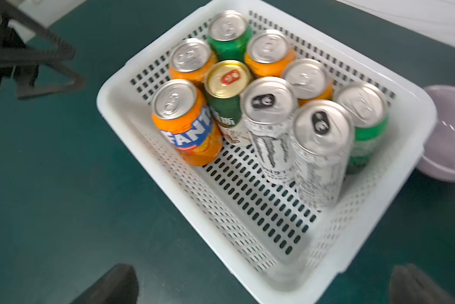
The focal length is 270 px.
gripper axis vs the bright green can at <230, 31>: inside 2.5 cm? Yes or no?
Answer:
No.
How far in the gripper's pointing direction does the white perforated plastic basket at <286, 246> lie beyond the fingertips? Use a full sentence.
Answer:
The gripper's remaining advance to be level with the white perforated plastic basket is 17.5 cm.
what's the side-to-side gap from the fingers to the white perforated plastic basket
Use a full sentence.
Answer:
Measured sideways from the fingers, the position of the white perforated plastic basket is 3.4 cm to the right.
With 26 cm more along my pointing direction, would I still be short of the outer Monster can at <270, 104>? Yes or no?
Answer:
No.
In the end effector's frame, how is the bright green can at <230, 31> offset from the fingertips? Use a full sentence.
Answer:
The hand-frame displacement from the fingertips to the bright green can at <230, 31> is 3.9 cm to the left, 3.7 cm up and 32.0 cm forward.
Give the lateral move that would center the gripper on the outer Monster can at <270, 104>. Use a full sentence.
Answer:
Centering the tool tip on the outer Monster can at <270, 104> calls for a sideways translation of 1.1 cm to the right.
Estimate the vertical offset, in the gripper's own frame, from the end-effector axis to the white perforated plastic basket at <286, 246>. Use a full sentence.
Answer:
For the arm to point straight at the white perforated plastic basket at <286, 246>, its up/down shift in the gripper frame is 18.2 cm down.
